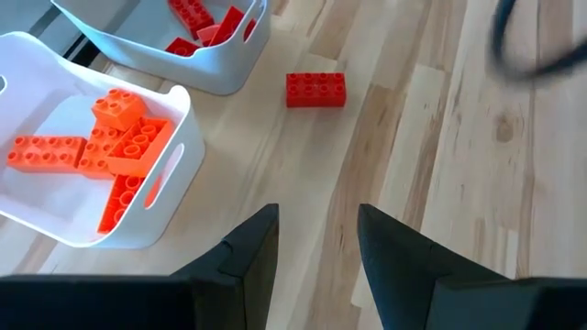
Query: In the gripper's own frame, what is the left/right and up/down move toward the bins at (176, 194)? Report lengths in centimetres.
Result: 11.9 centimetres left / 6.0 centimetres down
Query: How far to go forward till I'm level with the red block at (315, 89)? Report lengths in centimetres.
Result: 22.5 centimetres
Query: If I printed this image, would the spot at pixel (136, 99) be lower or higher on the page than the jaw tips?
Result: Higher
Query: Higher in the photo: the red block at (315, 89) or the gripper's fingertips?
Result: The red block at (315, 89)
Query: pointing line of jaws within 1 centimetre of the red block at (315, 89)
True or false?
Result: False
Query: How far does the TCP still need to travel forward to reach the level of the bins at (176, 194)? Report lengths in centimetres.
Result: 14.8 centimetres
